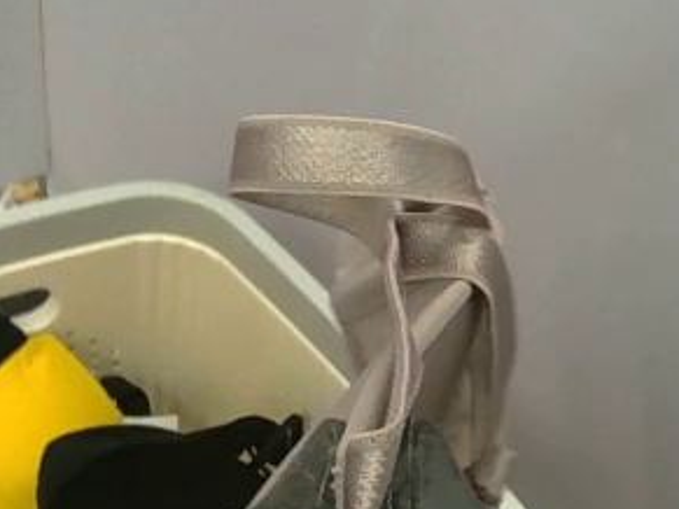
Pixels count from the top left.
the taupe elastic strap at (407, 255) camera range (centimetres):
16.5
depth to the surface at (624, 12) (centimetres):
35.7
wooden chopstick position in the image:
Not in this picture
